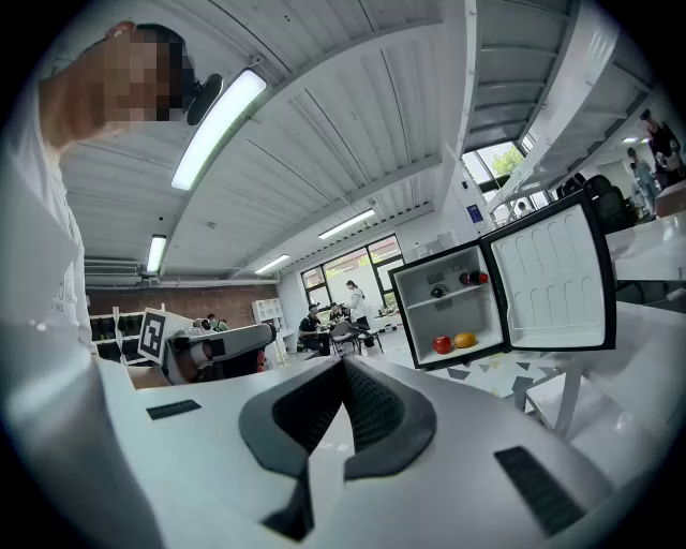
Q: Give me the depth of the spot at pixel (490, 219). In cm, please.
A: Depth: 78 cm.
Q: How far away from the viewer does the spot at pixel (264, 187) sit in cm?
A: About 193 cm.
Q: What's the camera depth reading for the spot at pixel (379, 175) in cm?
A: Roughly 238 cm from the viewpoint.
